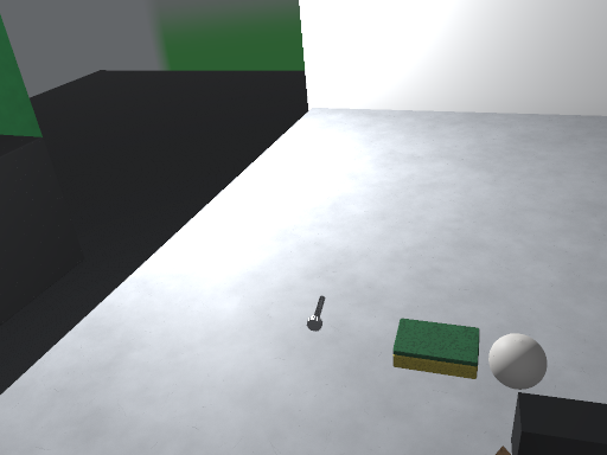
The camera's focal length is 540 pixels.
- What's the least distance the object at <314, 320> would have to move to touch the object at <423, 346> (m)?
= 0.09
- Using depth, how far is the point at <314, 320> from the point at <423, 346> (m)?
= 0.14
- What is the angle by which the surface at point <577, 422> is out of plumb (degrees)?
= 90
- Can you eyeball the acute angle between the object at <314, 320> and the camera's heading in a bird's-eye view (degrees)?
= 15
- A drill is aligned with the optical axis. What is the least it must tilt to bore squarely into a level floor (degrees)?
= 60
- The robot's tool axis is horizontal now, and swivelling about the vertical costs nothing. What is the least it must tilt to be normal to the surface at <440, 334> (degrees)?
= 90
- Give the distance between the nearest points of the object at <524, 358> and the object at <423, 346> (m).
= 0.01
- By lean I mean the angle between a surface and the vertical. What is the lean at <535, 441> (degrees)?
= 0
